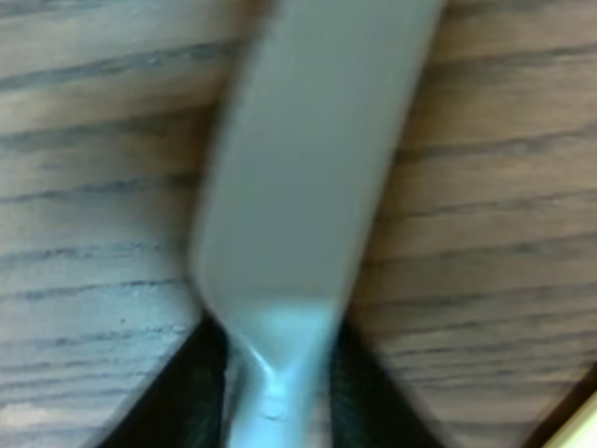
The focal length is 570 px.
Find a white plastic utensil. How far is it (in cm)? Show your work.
Location: (324, 92)
Edge pixels: (234, 100), (391, 153)
Size in the image = sqrt((391 - 234)**2 + (153 - 100)**2) = 166 px
Actual size ~ 2.3 cm
Depth = focal length * actual size / size in the image = 570 * 2.3 / 166 = 7.9 cm
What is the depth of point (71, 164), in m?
0.081
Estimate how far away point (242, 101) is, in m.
0.077
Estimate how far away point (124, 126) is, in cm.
7.9
